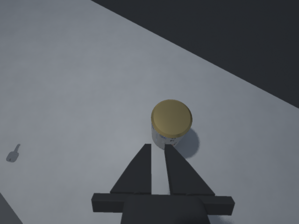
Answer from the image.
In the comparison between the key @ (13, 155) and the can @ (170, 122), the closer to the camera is the can.
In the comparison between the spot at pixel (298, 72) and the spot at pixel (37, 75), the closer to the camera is the spot at pixel (37, 75).
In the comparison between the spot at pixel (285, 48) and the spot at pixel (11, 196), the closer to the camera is the spot at pixel (11, 196).
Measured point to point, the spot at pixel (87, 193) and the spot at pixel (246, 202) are 31.9 cm apart.
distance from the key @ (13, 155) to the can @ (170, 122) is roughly 36.7 cm
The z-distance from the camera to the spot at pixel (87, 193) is 29.2 cm.
